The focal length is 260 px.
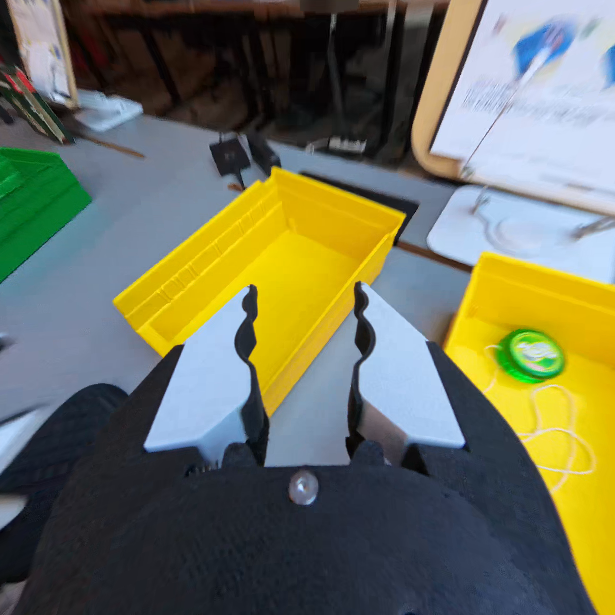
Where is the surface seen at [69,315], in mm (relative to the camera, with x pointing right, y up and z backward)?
(-390, -14, -423)

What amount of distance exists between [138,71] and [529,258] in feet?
15.368

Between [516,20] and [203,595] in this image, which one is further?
[516,20]

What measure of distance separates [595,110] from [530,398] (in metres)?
0.270

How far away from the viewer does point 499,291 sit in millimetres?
282

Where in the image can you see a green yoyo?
(529, 355)

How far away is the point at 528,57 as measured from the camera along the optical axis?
0.725 feet

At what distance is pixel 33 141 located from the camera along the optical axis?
31.86 inches

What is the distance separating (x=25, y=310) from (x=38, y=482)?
307 mm

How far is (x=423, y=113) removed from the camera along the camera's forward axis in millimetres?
281

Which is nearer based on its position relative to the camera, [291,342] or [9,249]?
[291,342]

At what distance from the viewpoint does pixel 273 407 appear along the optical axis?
0.934 feet

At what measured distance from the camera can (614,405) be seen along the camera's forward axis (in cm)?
26.6

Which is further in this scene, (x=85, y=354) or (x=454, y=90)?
(x=85, y=354)

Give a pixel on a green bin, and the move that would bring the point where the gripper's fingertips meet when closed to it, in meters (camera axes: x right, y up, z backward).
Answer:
(33, 206), offset (-0.532, 0.184, -0.349)

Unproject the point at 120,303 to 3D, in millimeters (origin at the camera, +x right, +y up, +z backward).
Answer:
(-208, 4, -287)

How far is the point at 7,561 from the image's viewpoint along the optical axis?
0.253 metres

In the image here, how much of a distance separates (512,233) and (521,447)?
1.406 ft

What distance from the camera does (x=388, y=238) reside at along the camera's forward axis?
0.977 feet
